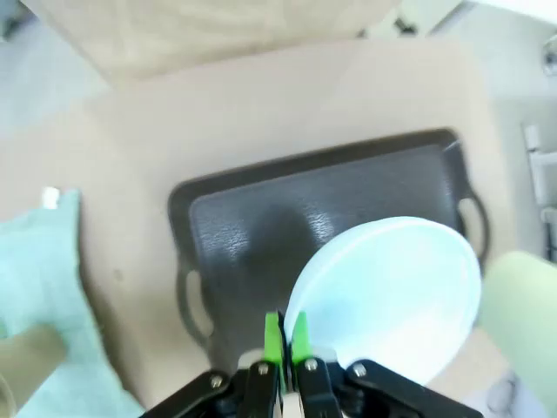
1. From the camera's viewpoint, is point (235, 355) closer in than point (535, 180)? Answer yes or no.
Yes
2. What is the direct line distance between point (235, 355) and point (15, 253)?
Around 32.0 cm.
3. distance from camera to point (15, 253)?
Point (15, 253) sits about 30.8 cm away.
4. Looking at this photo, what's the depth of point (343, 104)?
Estimated at 39.4 cm.
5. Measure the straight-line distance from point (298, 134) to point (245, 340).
Around 26.5 cm.
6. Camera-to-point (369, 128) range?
I'd estimate 40.1 cm.
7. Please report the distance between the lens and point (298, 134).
38.2 cm or so.
